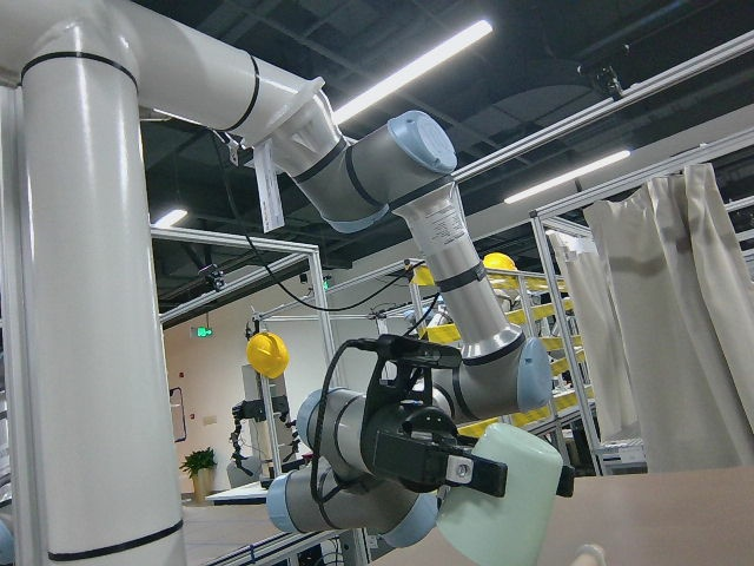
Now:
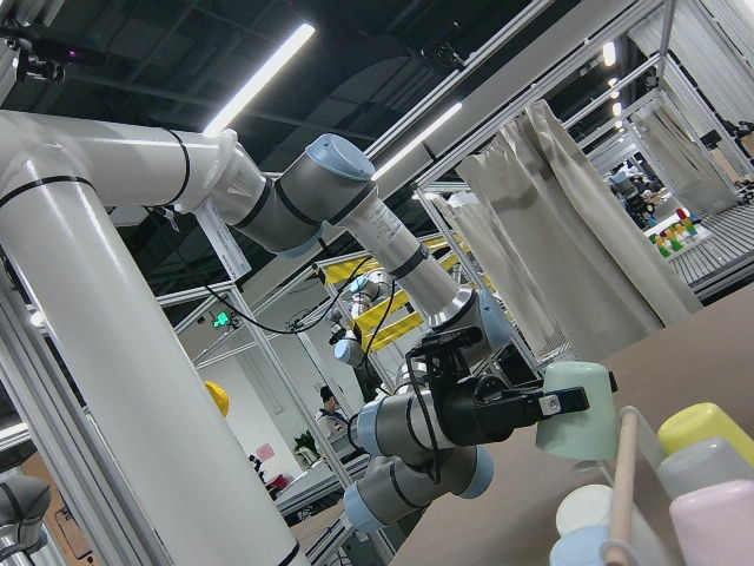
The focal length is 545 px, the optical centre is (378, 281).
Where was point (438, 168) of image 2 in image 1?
[566, 203]
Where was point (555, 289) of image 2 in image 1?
[648, 375]
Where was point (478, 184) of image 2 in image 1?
[603, 233]
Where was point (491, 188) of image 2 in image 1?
[616, 242]
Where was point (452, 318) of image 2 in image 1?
[486, 356]
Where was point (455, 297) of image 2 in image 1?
[497, 334]
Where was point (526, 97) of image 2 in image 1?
[690, 155]
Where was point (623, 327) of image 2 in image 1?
[713, 446]
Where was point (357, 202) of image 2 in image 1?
[422, 193]
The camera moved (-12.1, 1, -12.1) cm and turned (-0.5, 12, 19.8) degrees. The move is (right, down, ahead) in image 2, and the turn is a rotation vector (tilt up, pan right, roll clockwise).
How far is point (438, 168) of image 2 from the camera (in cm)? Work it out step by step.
Match in image 1: (566, 203)
Lens distortion: small
Without the rotation = (566, 203) rotated by (0.5, -12, -19.8) degrees = (411, 164)
Shift in x = 411 - 438 = -27 px
Pixels from centre = 411 - 378 = 33 px
Depth = (focal length × move right - pixels from centre × move ahead) / shift = (545 × (-12.1) - 33 × (-12.1)) / (-27) = (-6594.5 - (-399.3)) / (-27) = -6195.2 / (-27) = 229.5 cm
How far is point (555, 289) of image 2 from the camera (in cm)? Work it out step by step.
Match in image 1: (648, 375)
Lens distortion: small
Without the rotation = (648, 375) rotated by (0.5, -12, -19.8) degrees = (533, 292)
Shift in x = 533 - 555 = -22 px
Pixels from centre = 533 - 378 = 155 px
Depth = (focal length × move right - pixels from centre × move ahead) / shift = (545 × (-12.1) - 155 × (-12.1)) / (-22) = (-6594.5 - (-1875.5)) / (-22) = -4719 / (-22) = 214.5 cm
